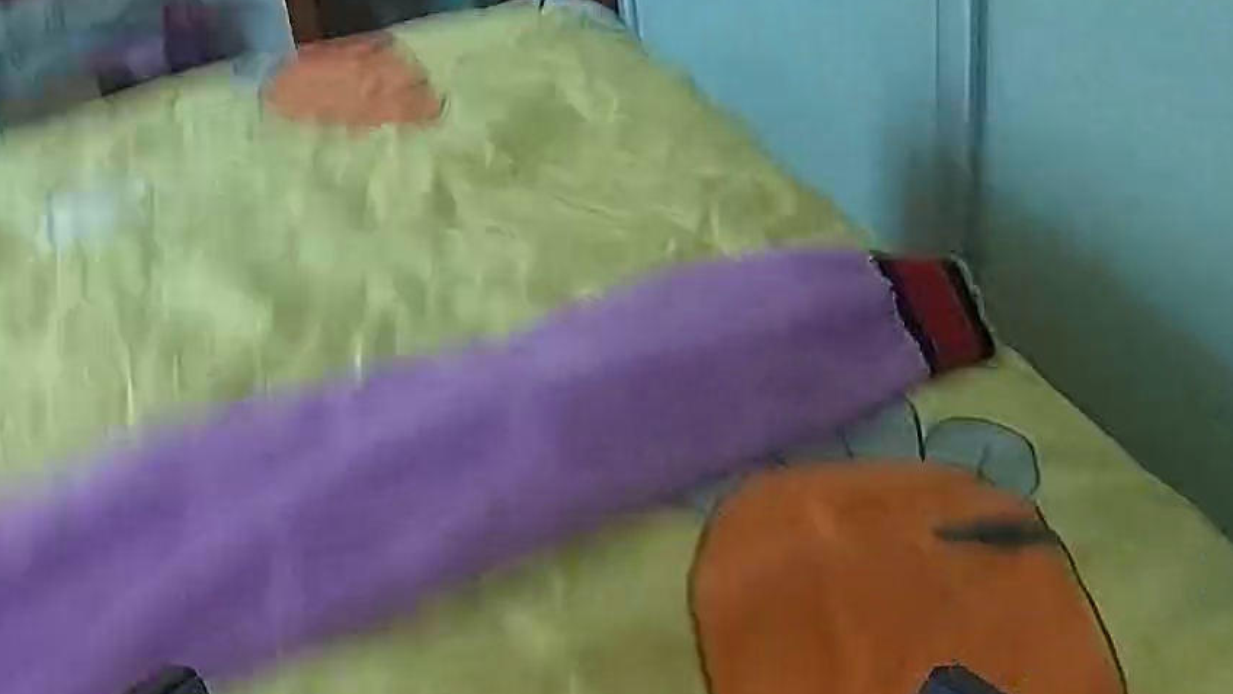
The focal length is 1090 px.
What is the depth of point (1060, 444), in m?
0.26
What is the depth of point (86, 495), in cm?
27.3
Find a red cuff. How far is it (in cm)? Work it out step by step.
Position in the image: (937, 307)
Edges: (918, 258), (965, 368)
Apparent size = √((965 − 918)² + (368 − 258)²) = 120 px
Real size ≈ 3.3 cm
Distance from the camera = focal length × real size ÷ apparent size = 1090 × 3.3 ÷ 120 = 30.0 cm
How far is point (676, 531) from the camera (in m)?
0.24
